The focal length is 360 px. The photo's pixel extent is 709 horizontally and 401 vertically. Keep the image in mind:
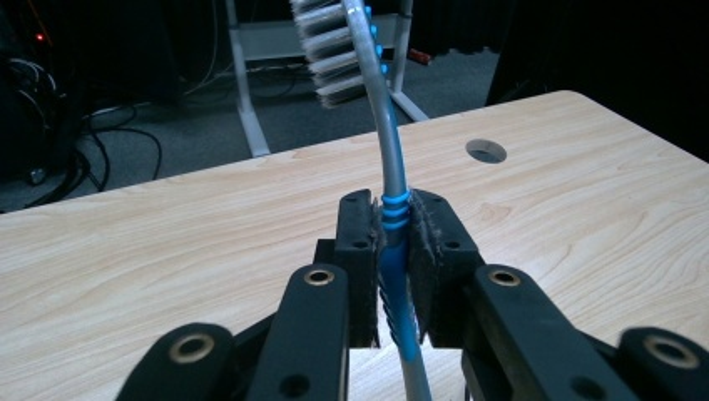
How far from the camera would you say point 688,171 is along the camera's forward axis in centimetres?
44.1

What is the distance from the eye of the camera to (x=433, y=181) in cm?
39.6

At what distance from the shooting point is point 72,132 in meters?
1.346

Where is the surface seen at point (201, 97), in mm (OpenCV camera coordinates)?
(-756, -510, 1782)

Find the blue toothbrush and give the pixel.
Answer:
(385,167)

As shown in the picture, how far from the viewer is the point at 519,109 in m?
0.526

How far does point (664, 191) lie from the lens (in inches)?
16.10

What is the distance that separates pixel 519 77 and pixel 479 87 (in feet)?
2.609

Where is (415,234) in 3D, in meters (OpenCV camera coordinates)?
(0.016, 0.009, 0.093)

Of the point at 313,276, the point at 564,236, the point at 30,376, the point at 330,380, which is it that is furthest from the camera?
the point at 564,236

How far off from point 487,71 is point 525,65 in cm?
104.7

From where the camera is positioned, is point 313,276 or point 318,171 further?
point 318,171

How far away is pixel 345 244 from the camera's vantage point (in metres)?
0.080

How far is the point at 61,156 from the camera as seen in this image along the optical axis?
1.258 m

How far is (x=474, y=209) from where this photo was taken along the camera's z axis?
368 mm

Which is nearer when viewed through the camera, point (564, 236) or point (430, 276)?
point (430, 276)

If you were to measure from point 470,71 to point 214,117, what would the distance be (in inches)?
60.63

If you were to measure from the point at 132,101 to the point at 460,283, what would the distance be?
199.0 centimetres
